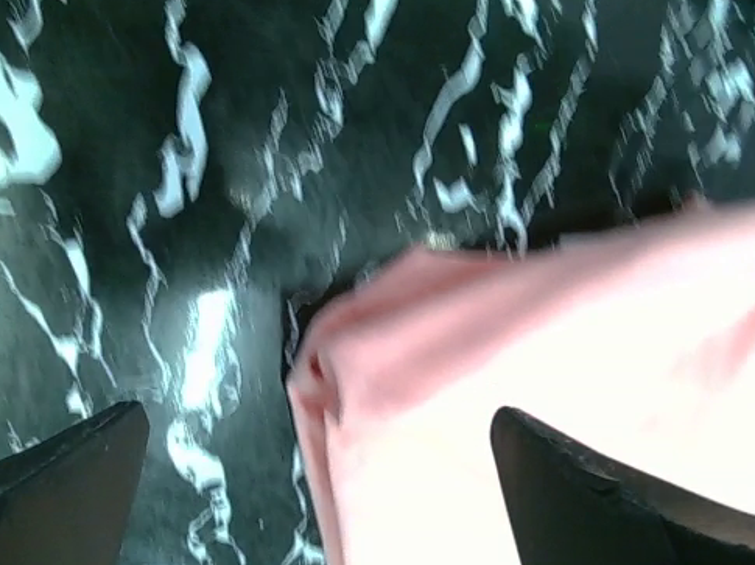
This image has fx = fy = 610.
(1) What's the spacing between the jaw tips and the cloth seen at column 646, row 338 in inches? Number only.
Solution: 7.2
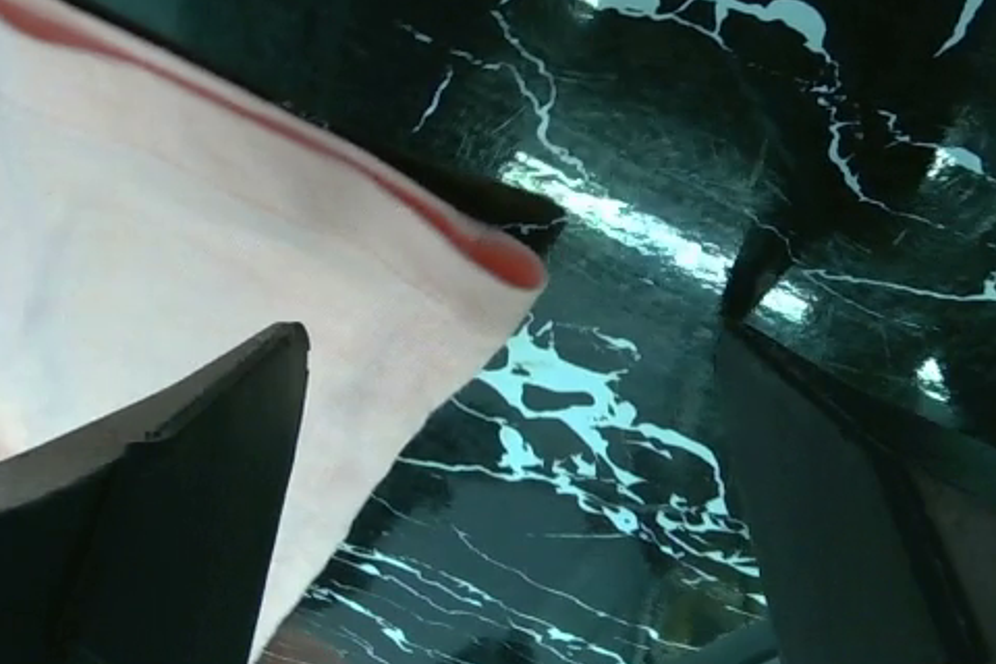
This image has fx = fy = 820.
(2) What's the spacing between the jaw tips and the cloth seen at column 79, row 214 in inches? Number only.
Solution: 4.3
